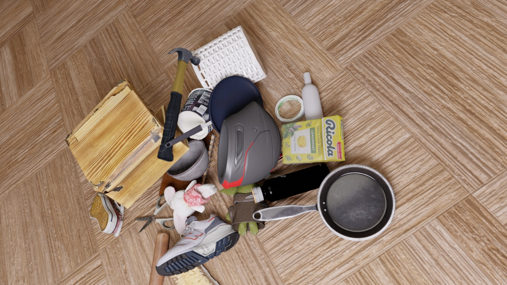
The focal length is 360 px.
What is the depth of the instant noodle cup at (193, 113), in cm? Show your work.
Edge pixels: (196, 88), (196, 139)
Real size ≈ 15.9 cm
Size in pixels = 139 - 88 = 51 px
Distance from the camera = focal length * real size / size in pixels = 360 * 15.9 / 51 = 112.2 cm
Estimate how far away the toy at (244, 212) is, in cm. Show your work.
Edge pixels: (244, 186), (254, 235)
Real size ≈ 14.3 cm
Size in pixels = sqrt((254 - 244)^2 + (235 - 186)^2) = 50 px
Distance from the camera = focal length * real size / size in pixels = 360 * 14.3 / 50 = 103.0 cm
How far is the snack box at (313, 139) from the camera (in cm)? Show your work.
Edge pixels: (281, 140), (344, 140)
Real size ≈ 17.1 cm
Size in pixels = 344 - 281 = 63 px
Distance from the camera = focal length * real size / size in pixels = 360 * 17.1 / 63 = 97.7 cm
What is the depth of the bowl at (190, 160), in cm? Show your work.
Edge pixels: (203, 141), (176, 179)
Real size ≈ 14.3 cm
Size in pixels = sqrt((203 - 176)^2 + (179 - 141)^2) = 47 px
Distance from the camera = focal length * real size / size in pixels = 360 * 14.3 / 47 = 109.5 cm
